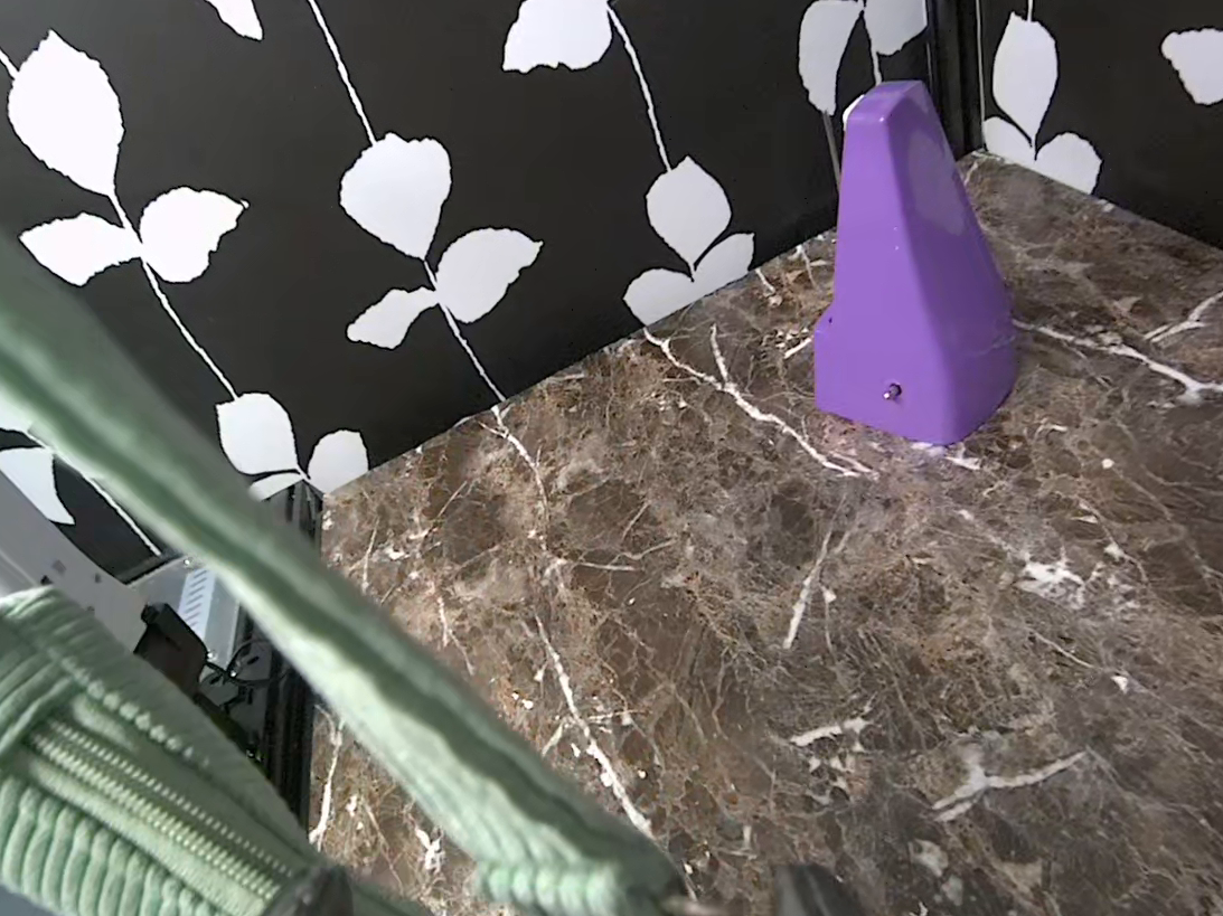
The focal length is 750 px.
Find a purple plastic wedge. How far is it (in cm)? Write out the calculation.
Position in the image: (910, 286)
Edge pixels: (836, 251), (1001, 274)
Apparent size = √((1001 - 836)² + (274 - 251)²) = 167 px
Actual size ≈ 10.3 cm
Distance = focal length × actual size / apparent size = 750 × 10.3 / 167 = 46.3 cm
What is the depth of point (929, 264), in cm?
43.3
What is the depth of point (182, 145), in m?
0.61
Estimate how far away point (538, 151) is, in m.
0.66
